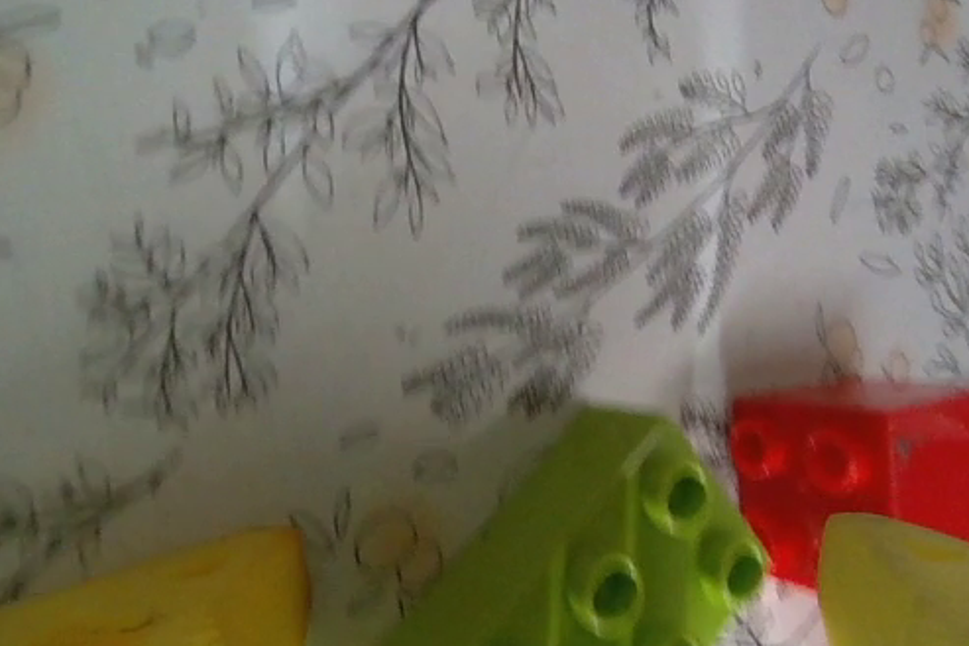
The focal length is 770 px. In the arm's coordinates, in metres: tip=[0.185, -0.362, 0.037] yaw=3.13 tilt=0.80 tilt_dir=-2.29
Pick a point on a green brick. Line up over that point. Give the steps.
Green brick: at (553, 623)
Going straight down, the gripper lands at: (563, 559)
Error right in the picture: about -0.004 m
Error up in the picture: about -0.005 m
Picture right, in the arm's axes = (cos(yaw), sin(yaw)) = (cos(3.13), sin(3.13)) = (-1.000, 0.012)
Picture up, in the arm's axes = (-sin(yaw), cos(yaw)) = (-0.012, -1.000)
Move = error right * picture right + error up * picture up = -0.004 * (-1.000, 0.012) + (-0.005) * (-0.012, -1.000) = (0.004, 0.005) m
Target = tip + move = (0.185, -0.362) + (0.004, 0.005) = (0.189, -0.357) m
Distance to move = sqrt(0.004^2 + 0.005^2) = 0.006 m
Already lined up (within 0.02 m)? 0.006 < 0.02, so yes
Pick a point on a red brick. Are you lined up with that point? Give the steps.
Red brick: at (887, 466)
Going straight down, the gripper lands at: (563, 559)
Error right in the picture: about 0.051 m
Error up in the picture: about 0.009 m
Picture right, in the arm's axes = (cos(yaw), sin(yaw)) = (cos(3.13), sin(3.13)) = (-1.000, 0.012)
Picture up, in the arm's axes = (-sin(yaw), cos(yaw)) = (-0.012, -1.000)
Move = error right * picture right + error up * picture up = 0.051 * (-1.000, 0.012) + 0.009 * (-0.012, -1.000) = (-0.051, -0.008) m
Target = tip + move = (0.185, -0.362) + (-0.051, -0.008) = (0.134, -0.370) m
Distance to move = sqrt((-0.051)^2 + (-0.008)^2) = 0.052 m
Lined up (within 0.02 m)? 0.052 >= 0.02, so no
